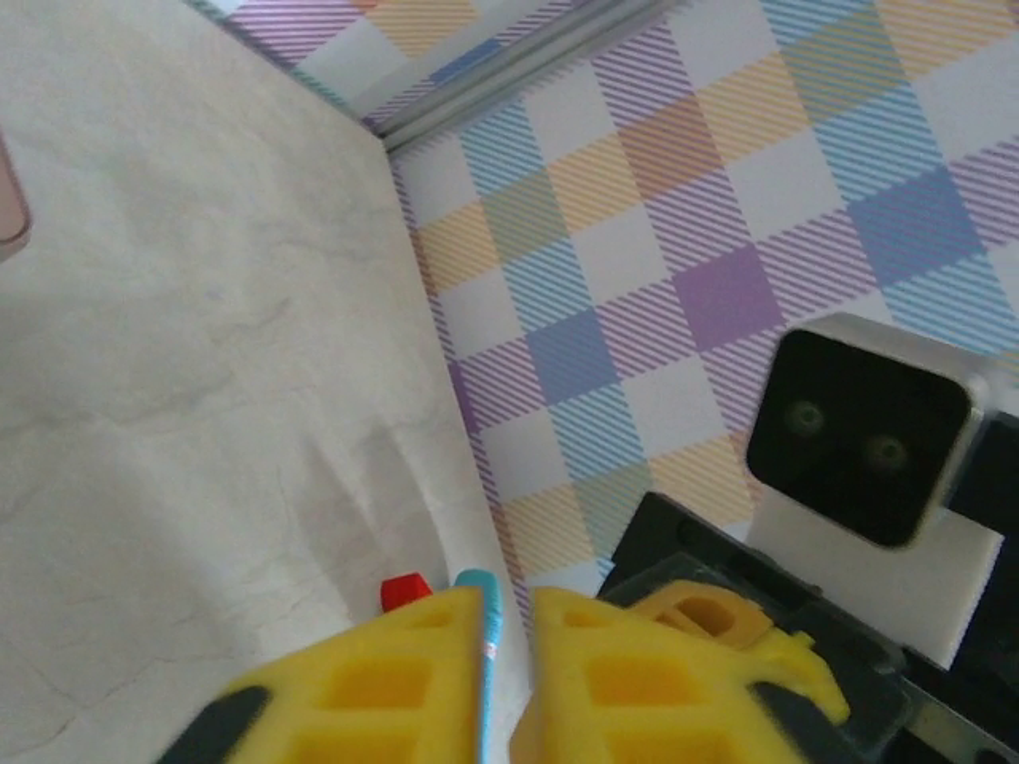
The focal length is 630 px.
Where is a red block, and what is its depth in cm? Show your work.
Location: (402, 589)
Endpoints: (381, 598), (424, 580)
Apparent size = √((424 - 381)² + (598 - 580)²) = 47 px
Real size ≈ 3.4 cm
Distance = focal length · real size / apparent size = 630 · 3.4 / 47 = 45.6 cm
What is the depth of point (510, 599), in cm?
64.8
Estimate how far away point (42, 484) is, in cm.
27.2
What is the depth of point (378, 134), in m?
0.760
